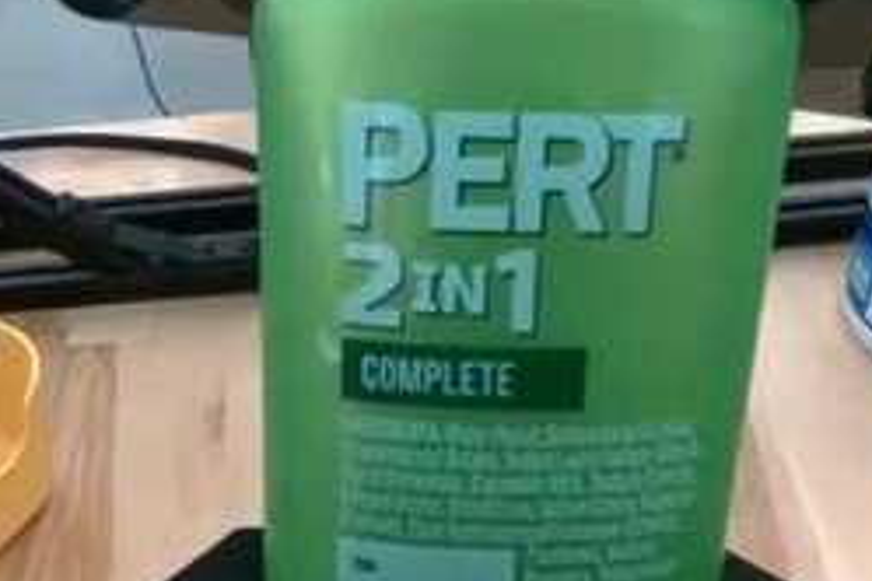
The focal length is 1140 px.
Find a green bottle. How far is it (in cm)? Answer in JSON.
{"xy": [527, 47], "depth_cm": 7.1}
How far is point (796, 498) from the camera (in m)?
0.50
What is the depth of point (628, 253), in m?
0.07
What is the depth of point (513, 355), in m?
0.08
